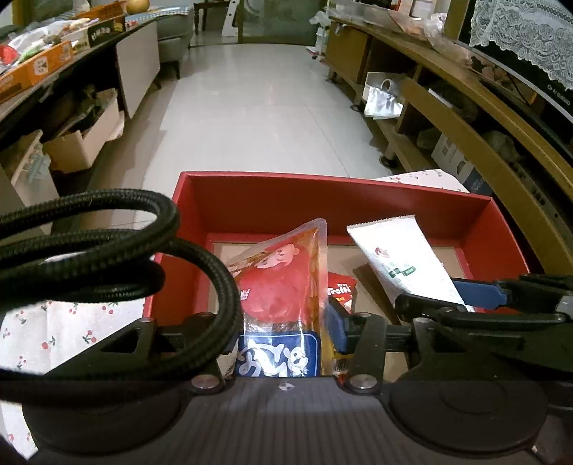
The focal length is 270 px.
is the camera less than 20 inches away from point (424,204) Yes.
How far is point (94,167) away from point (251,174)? roughly 21.5 inches
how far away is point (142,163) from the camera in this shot 27.9 inches, roughly.
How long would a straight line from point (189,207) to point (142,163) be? It's about 26.7 inches.
